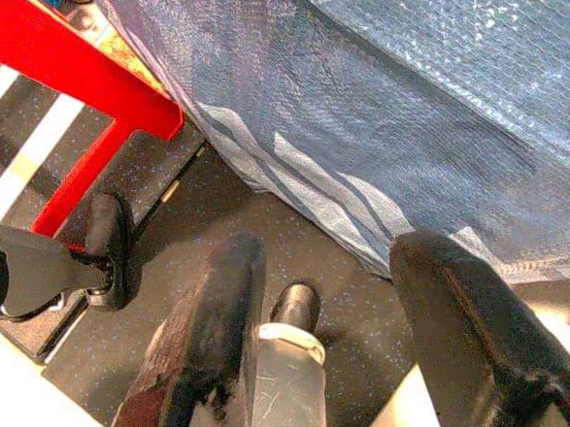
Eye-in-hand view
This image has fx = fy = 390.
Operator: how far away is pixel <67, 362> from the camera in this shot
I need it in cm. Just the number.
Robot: 67.2
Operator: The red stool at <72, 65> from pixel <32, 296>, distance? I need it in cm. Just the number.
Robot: 24.4
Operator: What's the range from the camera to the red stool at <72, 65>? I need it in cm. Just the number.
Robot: 39.8
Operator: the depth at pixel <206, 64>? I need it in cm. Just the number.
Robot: 25.7
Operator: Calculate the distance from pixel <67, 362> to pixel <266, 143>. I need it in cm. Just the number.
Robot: 61.3
